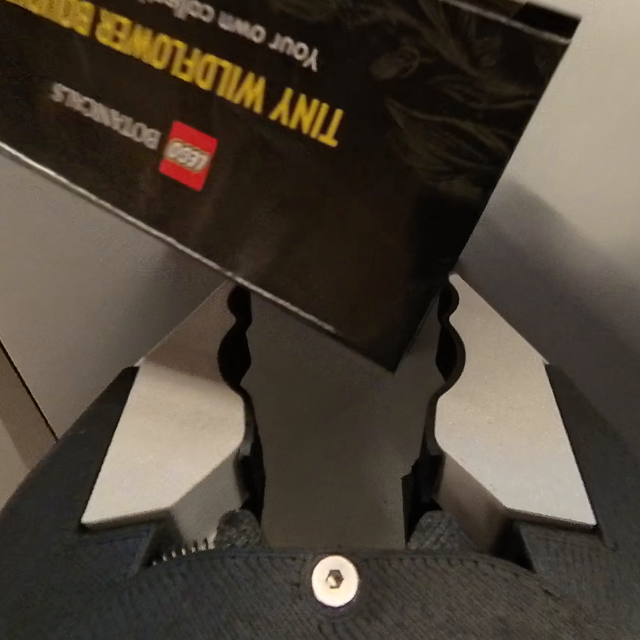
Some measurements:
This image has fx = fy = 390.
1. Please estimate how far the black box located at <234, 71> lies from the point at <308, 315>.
~0.049 m
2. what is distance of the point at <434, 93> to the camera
~0.065 m
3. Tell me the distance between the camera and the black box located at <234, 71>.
~0.074 m
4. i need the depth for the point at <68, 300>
~0.203 m
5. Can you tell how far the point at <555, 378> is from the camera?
~0.083 m
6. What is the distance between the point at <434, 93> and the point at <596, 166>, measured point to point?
~0.178 m
